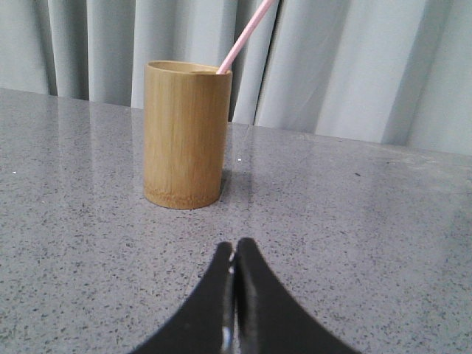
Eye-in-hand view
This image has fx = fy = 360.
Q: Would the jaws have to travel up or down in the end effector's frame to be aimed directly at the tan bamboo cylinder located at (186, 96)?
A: Up.
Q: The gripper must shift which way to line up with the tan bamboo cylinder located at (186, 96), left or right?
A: Left.
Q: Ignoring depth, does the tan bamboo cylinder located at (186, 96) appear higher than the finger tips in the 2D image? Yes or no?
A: Yes.
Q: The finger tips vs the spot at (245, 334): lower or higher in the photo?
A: Higher.
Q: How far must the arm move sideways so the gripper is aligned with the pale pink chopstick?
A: Left: 0.5 cm.
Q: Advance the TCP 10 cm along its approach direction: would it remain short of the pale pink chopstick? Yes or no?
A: Yes.
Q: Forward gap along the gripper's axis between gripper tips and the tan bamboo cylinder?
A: Around 20.8 cm.
